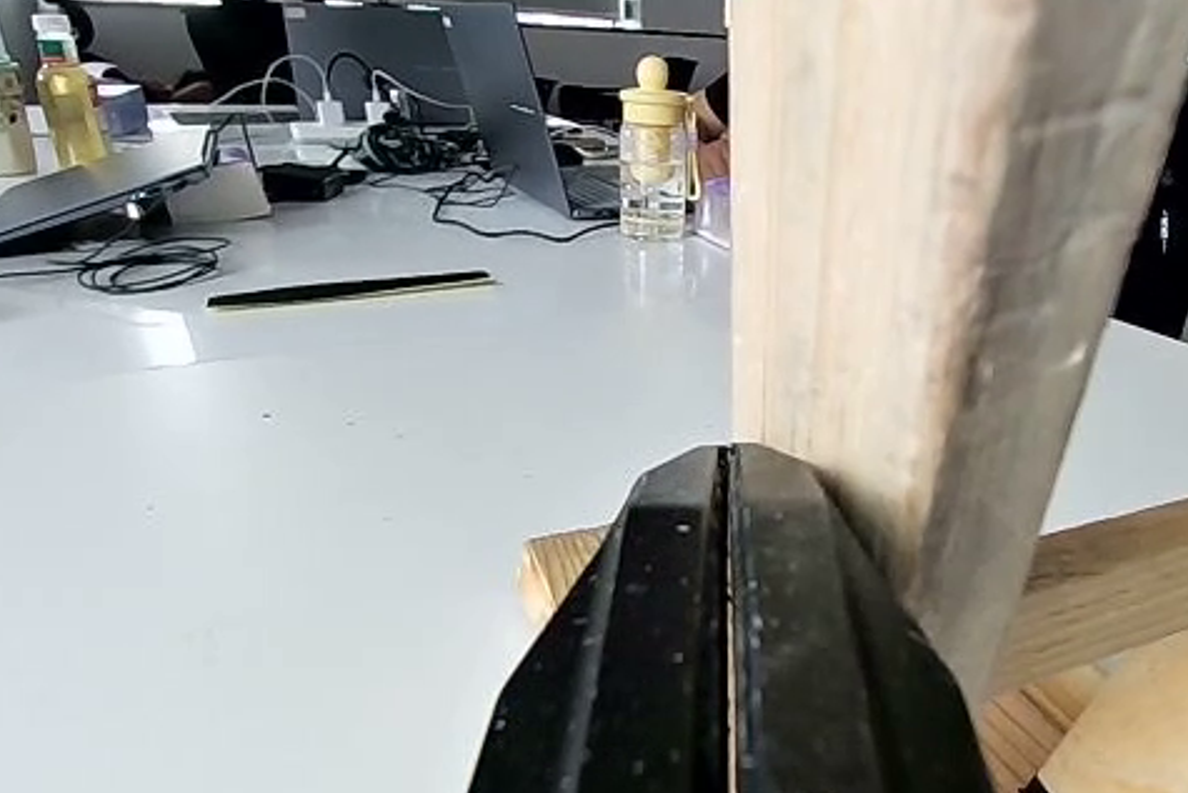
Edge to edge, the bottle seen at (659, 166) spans 77 millimeters.
